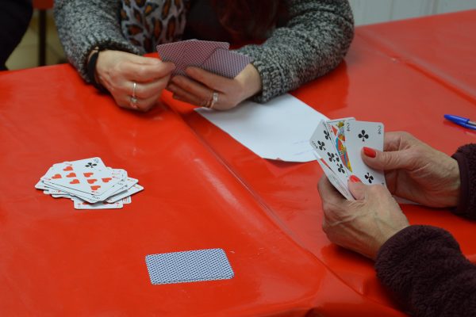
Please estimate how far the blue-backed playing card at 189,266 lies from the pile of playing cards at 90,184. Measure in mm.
about 184 mm
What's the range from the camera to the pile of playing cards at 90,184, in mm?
about 1132 mm
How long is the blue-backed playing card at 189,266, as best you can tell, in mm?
about 84 mm
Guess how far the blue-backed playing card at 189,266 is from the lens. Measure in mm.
about 1015 mm
